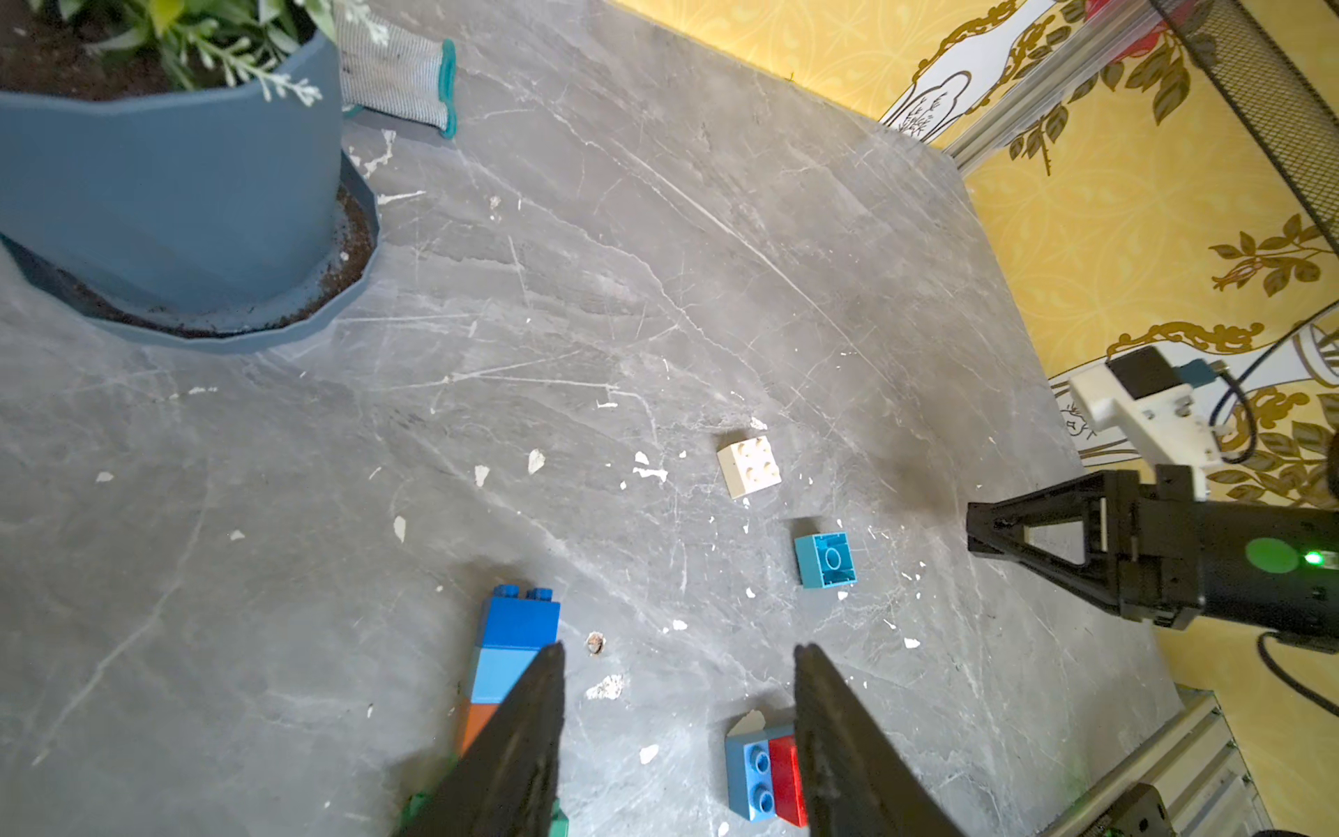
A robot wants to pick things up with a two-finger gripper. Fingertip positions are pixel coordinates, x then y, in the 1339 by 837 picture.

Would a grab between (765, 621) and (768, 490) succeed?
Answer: No

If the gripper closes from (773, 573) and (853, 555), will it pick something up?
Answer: Yes

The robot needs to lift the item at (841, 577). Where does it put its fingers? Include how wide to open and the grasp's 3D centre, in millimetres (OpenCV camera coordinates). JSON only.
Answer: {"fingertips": [[805, 504], [827, 626]], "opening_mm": 76, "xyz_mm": [99, 101, 324]}

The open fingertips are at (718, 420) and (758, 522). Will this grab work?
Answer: Yes

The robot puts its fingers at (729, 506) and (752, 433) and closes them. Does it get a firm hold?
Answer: Yes

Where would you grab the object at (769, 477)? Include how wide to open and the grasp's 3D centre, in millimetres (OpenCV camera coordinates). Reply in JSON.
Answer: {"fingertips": [[734, 508], [751, 433]], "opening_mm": 56, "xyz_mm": [48, 41, 323]}

